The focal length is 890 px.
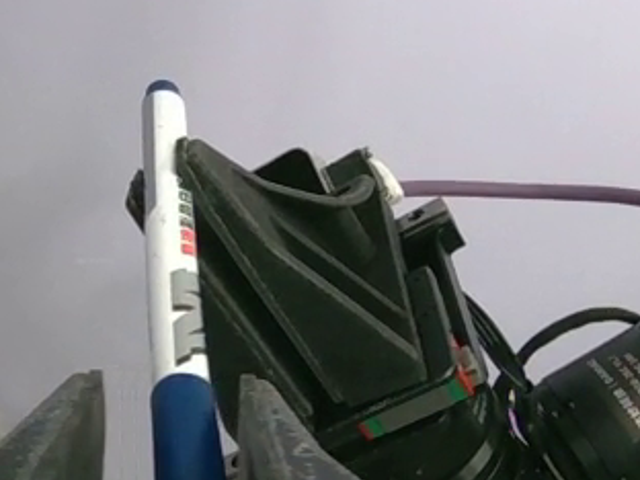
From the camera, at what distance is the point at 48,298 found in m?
0.678

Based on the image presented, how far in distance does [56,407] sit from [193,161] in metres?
0.084

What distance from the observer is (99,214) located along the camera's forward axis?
65.9cm

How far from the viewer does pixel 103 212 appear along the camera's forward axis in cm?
65.9

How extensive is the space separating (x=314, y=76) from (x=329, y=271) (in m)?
0.419

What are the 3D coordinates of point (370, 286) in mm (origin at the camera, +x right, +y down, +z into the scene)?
(13, 13, 240)

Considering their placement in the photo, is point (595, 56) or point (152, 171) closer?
point (152, 171)

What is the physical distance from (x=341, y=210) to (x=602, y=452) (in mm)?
114

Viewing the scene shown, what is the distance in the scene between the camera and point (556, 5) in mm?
624

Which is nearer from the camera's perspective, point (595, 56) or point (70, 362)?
point (595, 56)

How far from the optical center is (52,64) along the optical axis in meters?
0.629

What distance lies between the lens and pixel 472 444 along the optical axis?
0.270m

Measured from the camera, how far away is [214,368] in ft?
0.732

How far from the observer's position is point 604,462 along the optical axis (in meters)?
0.286

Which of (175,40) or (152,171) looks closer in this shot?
(152,171)

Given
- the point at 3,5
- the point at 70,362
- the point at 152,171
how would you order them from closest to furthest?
the point at 152,171 < the point at 3,5 < the point at 70,362

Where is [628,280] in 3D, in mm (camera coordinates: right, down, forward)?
(221, 30, 675)

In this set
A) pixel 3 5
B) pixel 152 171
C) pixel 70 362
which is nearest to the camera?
pixel 152 171

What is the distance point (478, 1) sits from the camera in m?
0.621

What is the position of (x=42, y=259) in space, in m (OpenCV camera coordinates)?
(-0.217, 0.015, 0.669)

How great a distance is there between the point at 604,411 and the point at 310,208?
11.9 centimetres

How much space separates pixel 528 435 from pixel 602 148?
39.2 cm

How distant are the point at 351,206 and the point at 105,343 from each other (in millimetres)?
466
